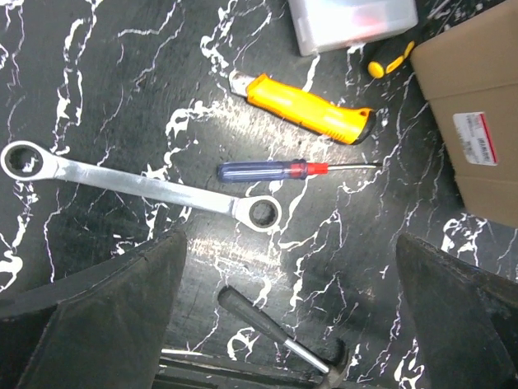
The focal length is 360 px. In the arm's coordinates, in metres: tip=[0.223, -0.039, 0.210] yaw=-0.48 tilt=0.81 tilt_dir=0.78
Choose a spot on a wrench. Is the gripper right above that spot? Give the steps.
Wrench: pixel (142, 185)
Where the gripper would land: (230, 192)
Error right in the image: about -0.076 m
Error up in the image: about 0.009 m
Image right, in the arm's axes = (cos(yaw), sin(yaw)) = (cos(-0.48), sin(-0.48)) = (0.887, -0.462)
Image up, in the arm's axes = (-sin(yaw), cos(yaw)) = (0.462, 0.887)
Move = error right * image right + error up * image up = -0.076 * (0.887, -0.462) + 0.009 * (0.462, 0.887) = (-0.063, 0.043) m
Target = tip + move = (0.223, -0.039) + (-0.063, 0.043) = (0.160, 0.004) m
Distance to move = sqrt((-0.063)^2 + 0.043^2) = 0.076 m
Lined up (within 0.02 m)? 0.076 >= 0.02, so no
